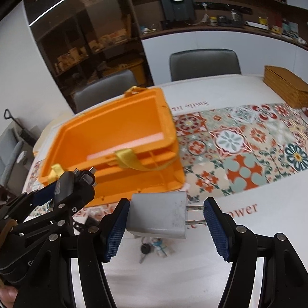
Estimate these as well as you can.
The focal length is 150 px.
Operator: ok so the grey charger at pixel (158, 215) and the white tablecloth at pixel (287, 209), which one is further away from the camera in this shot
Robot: The white tablecloth.
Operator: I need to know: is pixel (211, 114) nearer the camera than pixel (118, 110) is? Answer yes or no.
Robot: No.
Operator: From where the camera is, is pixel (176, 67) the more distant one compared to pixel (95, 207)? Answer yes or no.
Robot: Yes.
